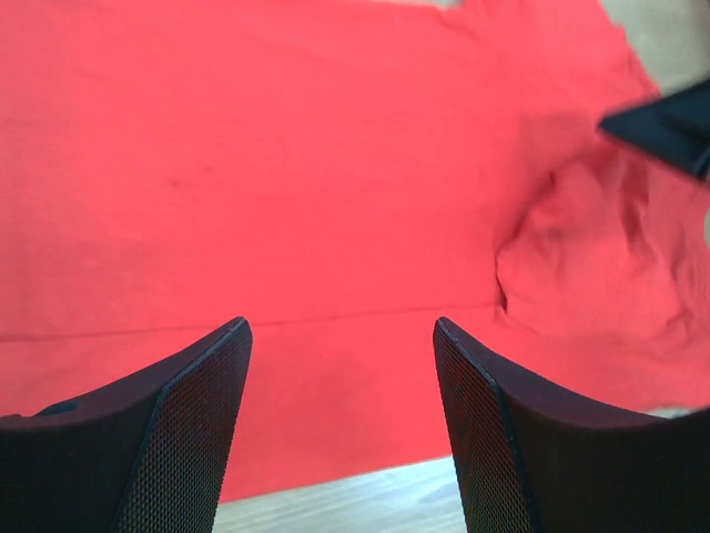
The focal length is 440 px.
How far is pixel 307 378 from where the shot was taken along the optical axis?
295 millimetres

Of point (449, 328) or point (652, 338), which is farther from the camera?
point (652, 338)

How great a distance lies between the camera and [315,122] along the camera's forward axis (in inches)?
12.79

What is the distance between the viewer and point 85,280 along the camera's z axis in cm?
26.5

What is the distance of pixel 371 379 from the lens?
30.9cm

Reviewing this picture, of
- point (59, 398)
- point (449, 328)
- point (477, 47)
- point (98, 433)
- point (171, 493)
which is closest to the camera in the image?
point (98, 433)

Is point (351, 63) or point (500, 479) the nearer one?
point (500, 479)

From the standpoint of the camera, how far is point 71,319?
26.0cm

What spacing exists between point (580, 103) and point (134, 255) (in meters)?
0.41

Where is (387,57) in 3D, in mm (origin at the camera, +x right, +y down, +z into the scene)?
(24, -175, 352)

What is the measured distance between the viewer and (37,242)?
0.26m

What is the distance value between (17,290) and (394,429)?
0.835 ft

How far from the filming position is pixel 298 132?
1.049ft

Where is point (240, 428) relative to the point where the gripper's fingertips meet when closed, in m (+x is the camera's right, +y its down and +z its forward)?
(-0.069, 0.081, 0.128)

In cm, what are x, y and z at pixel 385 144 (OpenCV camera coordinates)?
(2.2, -9.9, 33.9)

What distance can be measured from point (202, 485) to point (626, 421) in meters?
0.09

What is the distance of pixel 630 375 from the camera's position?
378mm

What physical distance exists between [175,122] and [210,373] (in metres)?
0.24

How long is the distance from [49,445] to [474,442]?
0.08m

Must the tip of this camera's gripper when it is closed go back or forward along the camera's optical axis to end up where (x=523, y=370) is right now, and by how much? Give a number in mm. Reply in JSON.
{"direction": "back", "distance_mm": 53}

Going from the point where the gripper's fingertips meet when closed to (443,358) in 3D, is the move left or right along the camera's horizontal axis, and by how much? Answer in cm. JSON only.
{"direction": "right", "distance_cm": 3.3}

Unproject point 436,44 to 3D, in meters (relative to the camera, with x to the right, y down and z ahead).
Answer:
(0.067, -0.193, 0.368)

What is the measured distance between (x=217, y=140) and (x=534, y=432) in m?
0.29

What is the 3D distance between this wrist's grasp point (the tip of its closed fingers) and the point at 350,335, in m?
0.16

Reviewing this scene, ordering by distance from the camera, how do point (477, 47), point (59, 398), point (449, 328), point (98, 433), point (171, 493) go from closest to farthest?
point (98, 433) → point (171, 493) → point (449, 328) → point (59, 398) → point (477, 47)

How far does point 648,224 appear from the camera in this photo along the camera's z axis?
411 mm
